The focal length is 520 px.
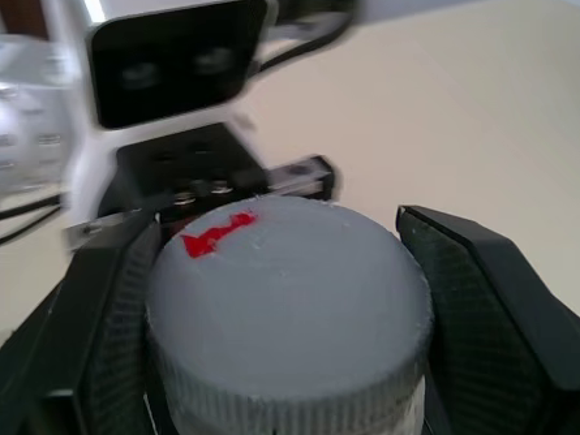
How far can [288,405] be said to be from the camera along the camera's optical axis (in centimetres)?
6.9

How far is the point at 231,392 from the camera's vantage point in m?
0.070

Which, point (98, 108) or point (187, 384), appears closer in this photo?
point (187, 384)

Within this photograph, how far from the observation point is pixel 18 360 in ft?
0.195

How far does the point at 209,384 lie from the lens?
0.233ft

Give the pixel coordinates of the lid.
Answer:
(287, 318)

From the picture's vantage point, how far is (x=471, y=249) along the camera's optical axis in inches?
3.05

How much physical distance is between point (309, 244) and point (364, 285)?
13 mm

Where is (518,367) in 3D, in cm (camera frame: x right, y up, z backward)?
(2.7, -1.8, -6.5)

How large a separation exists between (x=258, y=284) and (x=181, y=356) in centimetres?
1.6

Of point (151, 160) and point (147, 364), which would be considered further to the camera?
point (151, 160)

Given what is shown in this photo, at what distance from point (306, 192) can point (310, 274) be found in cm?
7.7

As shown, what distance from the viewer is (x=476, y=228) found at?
8.4 centimetres

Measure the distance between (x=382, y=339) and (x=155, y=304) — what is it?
35mm

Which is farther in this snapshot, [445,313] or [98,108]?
[98,108]

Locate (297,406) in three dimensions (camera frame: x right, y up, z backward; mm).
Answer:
(1, -25, -69)

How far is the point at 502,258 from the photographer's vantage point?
75mm

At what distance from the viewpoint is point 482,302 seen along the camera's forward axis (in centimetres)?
7.2
